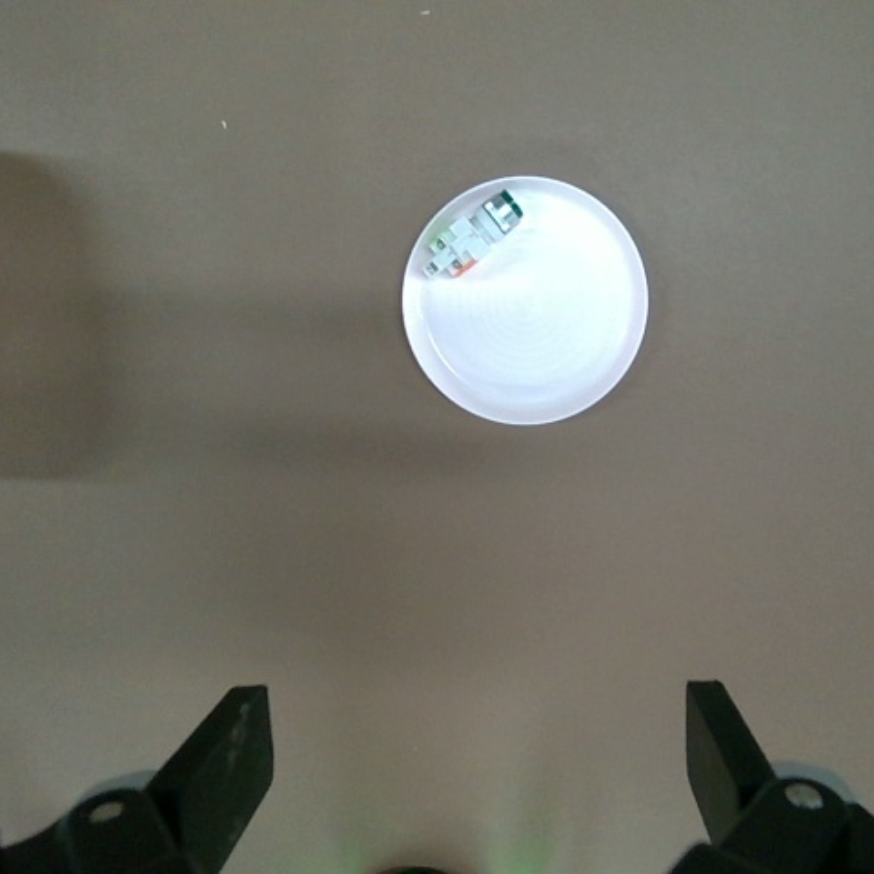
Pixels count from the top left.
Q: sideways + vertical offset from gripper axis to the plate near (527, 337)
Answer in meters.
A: Shift 0.016 meters right and 0.094 meters up.
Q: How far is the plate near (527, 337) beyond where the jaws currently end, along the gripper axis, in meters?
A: Roughly 0.401 meters ahead of the tips.
